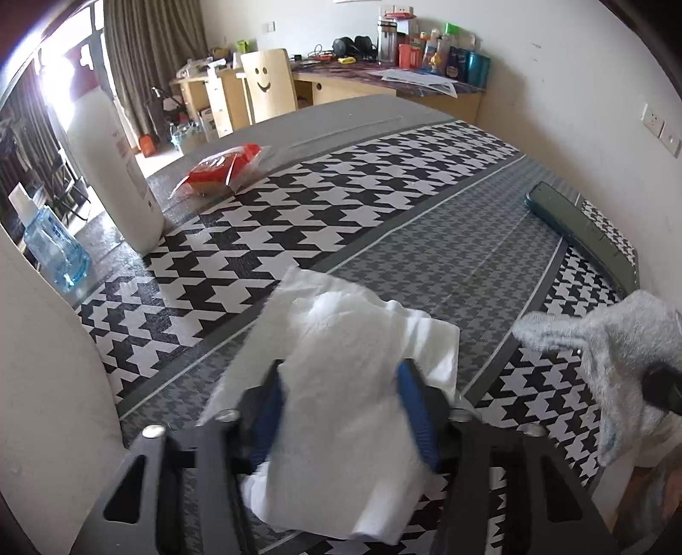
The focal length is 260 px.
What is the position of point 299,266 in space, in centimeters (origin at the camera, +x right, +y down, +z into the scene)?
(-2.8, -2.0, 16.4)

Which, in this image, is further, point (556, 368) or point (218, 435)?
point (556, 368)

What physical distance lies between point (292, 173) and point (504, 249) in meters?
0.198

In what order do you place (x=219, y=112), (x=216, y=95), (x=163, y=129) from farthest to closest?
1. (x=163, y=129)
2. (x=219, y=112)
3. (x=216, y=95)

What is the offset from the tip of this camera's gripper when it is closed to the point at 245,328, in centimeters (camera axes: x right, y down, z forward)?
(-5.5, -1.7, 1.1)

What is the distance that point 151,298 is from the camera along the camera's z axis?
15.2 cm

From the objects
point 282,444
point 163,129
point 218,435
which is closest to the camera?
point 218,435

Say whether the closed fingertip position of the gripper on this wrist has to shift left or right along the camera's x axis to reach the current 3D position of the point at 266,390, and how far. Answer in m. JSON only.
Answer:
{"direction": "left", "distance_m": 0.028}

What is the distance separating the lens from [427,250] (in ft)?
0.562

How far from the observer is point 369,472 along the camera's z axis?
3.50 inches

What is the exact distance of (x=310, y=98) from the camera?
2.449ft

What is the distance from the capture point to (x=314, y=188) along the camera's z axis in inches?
8.30

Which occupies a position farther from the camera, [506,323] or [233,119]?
[233,119]

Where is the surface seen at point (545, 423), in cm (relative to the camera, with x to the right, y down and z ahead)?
(11.8, 7.3, 10.6)

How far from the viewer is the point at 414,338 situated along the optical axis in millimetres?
124

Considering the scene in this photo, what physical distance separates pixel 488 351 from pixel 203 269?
0.190 m

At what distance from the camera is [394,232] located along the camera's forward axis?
7.11 inches

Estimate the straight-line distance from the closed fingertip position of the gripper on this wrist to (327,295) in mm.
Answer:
39

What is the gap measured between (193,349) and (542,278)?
0.248 m

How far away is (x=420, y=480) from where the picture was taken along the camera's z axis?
0.084 metres

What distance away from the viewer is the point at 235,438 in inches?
2.68

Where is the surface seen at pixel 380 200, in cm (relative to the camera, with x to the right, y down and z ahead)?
(3.0, -7.8, 20.2)

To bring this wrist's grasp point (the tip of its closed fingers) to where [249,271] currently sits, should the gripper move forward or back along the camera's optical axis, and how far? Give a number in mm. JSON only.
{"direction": "forward", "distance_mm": 32}

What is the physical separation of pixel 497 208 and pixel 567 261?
0.279ft

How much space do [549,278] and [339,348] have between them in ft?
0.575

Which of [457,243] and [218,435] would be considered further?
[457,243]

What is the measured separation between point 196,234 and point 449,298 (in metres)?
0.193
